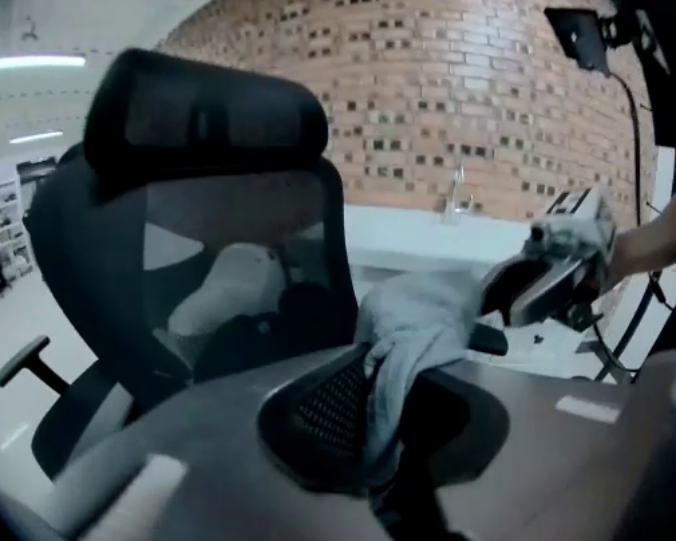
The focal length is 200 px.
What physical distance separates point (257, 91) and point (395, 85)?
0.777 m

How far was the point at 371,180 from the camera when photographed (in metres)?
0.892

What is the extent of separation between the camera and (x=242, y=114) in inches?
9.59

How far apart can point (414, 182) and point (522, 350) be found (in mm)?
820

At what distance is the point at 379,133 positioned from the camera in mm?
781

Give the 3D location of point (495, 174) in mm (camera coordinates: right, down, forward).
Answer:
(705, -429, 675)

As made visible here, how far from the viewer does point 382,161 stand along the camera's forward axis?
2.738ft

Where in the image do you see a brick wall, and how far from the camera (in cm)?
[479, 82], 51.4 cm

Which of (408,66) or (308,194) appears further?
(408,66)

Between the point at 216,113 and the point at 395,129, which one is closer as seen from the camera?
the point at 216,113

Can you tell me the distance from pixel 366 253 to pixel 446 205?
0.523 meters

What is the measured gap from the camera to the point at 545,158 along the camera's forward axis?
54.3 centimetres

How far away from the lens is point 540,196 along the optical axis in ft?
2.057

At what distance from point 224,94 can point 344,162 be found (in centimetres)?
76.3

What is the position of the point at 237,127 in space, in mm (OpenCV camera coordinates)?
(-157, -204, 248)

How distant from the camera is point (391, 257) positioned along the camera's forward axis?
0.497m

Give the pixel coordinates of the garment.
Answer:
(414, 315)

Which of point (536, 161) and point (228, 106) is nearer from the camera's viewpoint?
point (228, 106)

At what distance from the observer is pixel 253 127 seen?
263mm
